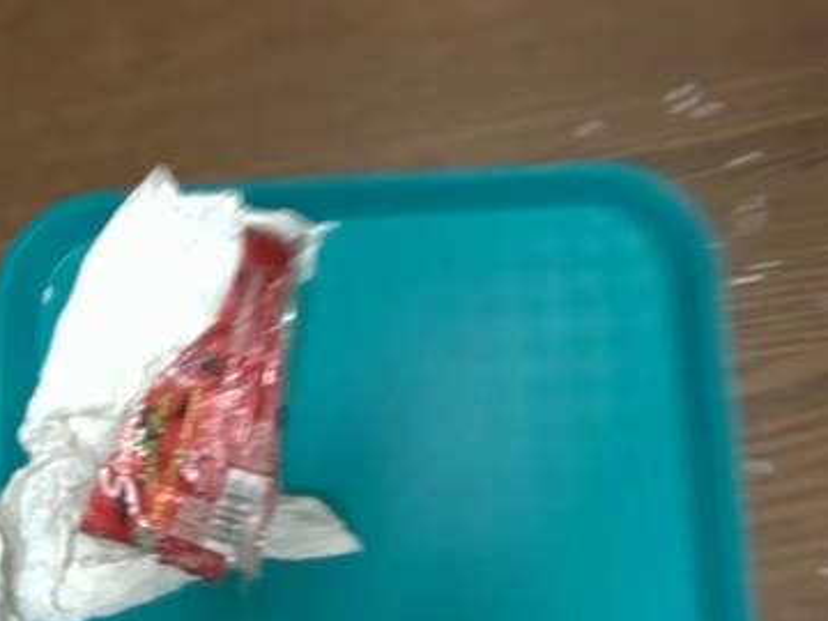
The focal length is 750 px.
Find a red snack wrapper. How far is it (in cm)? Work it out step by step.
Location: (180, 504)
Edges: (162, 560), (286, 243)
Size in the image = √((286 − 162)² + (560 − 243)²) = 340 px
True size ≈ 13.1 cm
Distance = focal length × true size ÷ size in the image = 750 × 13.1 ÷ 340 = 28.9 cm
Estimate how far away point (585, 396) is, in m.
0.311
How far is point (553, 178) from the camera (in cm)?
30.5
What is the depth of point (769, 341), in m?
0.311
